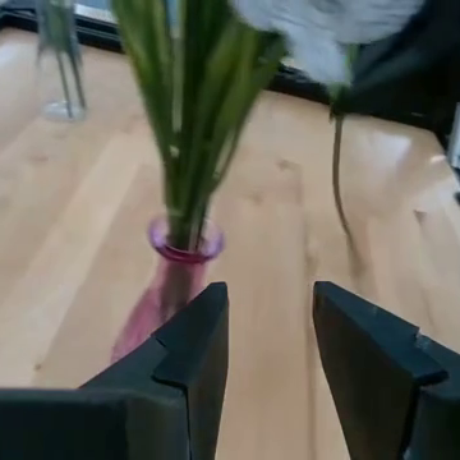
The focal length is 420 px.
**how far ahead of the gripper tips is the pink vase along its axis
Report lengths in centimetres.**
9.4 cm.

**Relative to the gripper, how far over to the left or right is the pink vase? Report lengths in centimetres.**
Left 3.7 cm.

